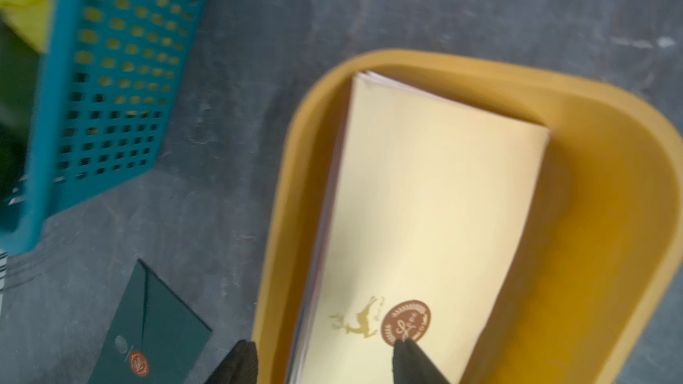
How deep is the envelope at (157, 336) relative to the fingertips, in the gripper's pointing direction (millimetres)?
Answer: Close to 132 millimetres.
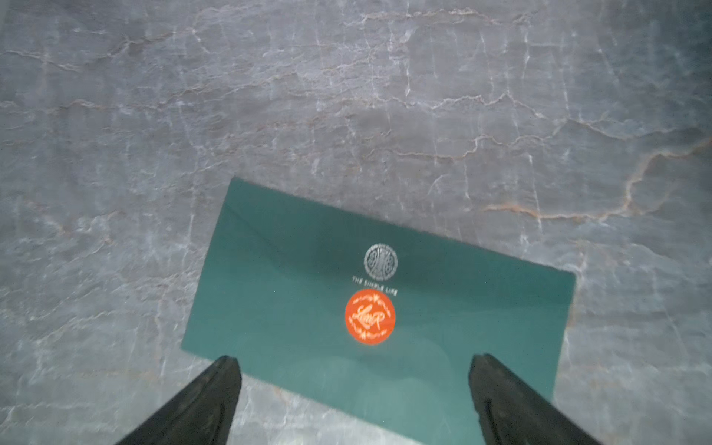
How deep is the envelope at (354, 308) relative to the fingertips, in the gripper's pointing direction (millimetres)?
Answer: Close to 51 millimetres.
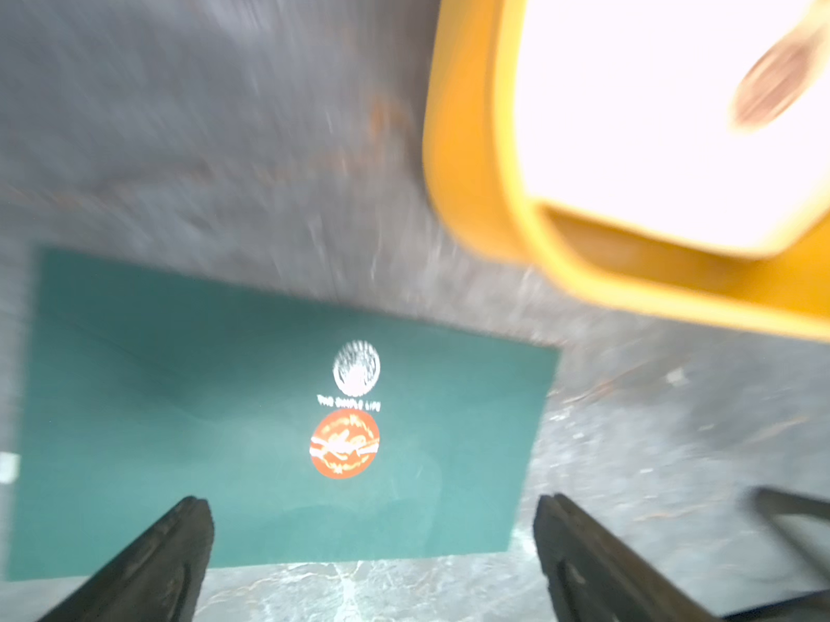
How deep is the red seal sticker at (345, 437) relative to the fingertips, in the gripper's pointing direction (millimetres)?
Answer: Close to 52 millimetres.
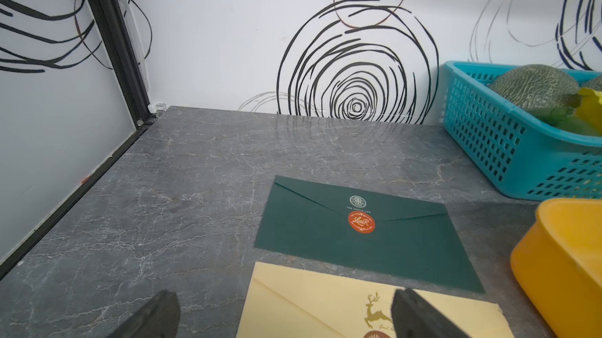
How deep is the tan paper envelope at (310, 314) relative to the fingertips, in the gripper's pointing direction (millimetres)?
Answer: Close to 54 millimetres.
